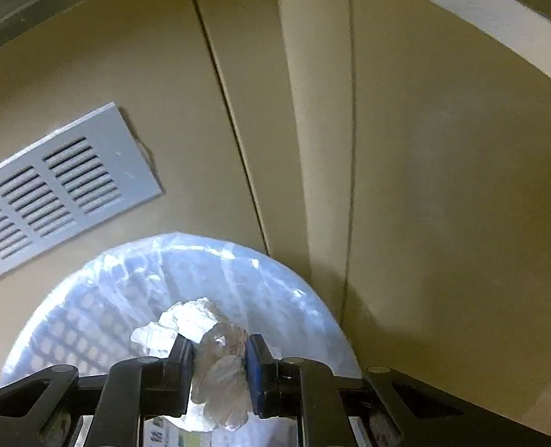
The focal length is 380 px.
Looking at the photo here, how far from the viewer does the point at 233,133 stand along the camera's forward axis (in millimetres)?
258

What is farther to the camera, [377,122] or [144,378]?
[377,122]

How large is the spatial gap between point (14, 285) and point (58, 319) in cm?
5.2

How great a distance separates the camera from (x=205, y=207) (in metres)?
0.294

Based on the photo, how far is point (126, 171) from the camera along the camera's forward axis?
23.6 cm

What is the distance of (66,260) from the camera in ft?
0.870

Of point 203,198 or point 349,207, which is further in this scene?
point 203,198

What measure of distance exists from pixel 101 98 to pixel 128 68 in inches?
0.90

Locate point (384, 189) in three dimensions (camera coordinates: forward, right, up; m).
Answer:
(0.191, 0.055, 0.018)

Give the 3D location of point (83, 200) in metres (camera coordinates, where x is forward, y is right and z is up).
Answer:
(0.236, -0.126, 0.017)

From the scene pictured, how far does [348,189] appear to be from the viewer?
23.9 centimetres

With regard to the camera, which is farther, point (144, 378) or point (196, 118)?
point (196, 118)

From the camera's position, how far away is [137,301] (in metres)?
0.279

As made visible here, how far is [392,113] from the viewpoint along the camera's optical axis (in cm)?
15.3

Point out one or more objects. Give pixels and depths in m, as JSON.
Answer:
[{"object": "crumpled white tissue", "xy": [205, 348], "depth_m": 0.124}, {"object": "trash bin", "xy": [137, 270], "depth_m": 0.264}]

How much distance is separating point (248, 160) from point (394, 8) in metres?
0.177

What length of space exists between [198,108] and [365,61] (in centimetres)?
11.5

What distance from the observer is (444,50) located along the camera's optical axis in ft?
0.344
